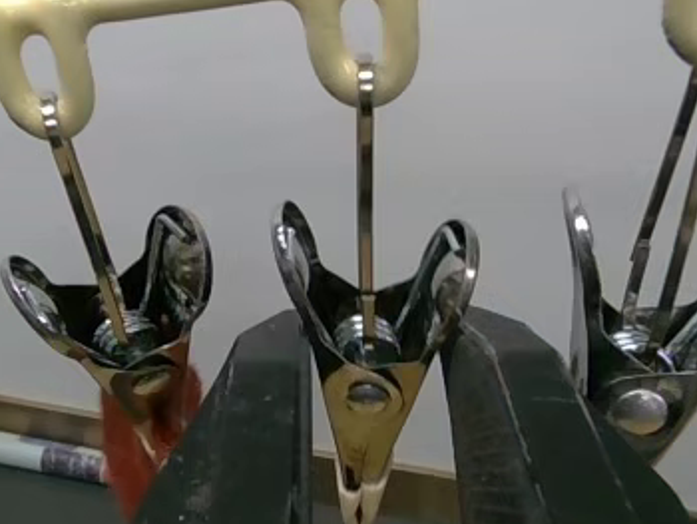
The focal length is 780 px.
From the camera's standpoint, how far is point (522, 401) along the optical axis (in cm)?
7.6

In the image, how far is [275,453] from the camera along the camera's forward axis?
0.230ft

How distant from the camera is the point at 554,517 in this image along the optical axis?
0.065 m

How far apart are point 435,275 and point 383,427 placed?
26mm

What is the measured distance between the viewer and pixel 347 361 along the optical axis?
104mm

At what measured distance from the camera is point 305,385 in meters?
0.081

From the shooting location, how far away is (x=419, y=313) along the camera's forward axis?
0.326 ft

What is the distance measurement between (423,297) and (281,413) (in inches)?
1.22

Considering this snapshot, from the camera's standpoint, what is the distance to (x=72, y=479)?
1003 millimetres

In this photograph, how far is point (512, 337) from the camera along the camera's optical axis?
88mm

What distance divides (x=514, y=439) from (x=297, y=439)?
0.020m

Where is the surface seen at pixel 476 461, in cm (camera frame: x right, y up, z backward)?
(1.3, -2.1, -8.3)

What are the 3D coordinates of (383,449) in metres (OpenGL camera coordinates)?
(0.005, -0.028, -0.119)

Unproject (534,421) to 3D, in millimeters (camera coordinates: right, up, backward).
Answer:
(17, -15, -74)

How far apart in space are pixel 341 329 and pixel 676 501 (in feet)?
0.150

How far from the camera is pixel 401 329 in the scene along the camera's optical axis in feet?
0.331
